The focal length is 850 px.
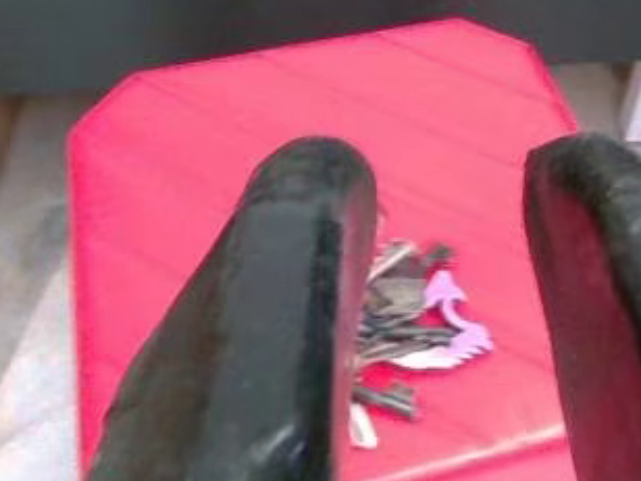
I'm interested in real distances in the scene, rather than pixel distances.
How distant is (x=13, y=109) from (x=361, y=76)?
0.695 meters

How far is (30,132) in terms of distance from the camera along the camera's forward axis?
3.535 ft

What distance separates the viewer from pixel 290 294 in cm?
6.4

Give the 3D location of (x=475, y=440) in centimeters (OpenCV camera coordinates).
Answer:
(6.4, 8.2, 34.9)

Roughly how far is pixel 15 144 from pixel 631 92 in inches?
29.15

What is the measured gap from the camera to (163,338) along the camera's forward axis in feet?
0.218

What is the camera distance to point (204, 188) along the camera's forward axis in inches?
16.99

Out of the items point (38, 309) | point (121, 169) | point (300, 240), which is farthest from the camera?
point (38, 309)

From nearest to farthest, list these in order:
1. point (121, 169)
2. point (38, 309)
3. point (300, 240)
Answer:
point (300, 240) → point (121, 169) → point (38, 309)

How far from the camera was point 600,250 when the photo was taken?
2.74 inches

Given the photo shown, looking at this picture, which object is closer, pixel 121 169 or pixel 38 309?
pixel 121 169

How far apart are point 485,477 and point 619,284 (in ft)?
0.993

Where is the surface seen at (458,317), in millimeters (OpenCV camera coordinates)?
(61, 34, 373)

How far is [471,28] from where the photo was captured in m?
0.497

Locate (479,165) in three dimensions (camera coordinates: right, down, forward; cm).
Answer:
(8.2, -3.9, 42.9)

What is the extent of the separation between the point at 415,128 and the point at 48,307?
599 millimetres

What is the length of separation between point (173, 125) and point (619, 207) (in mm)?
407

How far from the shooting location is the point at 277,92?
47.0cm

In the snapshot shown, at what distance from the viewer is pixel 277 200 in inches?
2.90

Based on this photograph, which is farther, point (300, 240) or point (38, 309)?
point (38, 309)

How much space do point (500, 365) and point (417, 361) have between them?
0.120ft

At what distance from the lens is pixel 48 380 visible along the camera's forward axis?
87.6cm
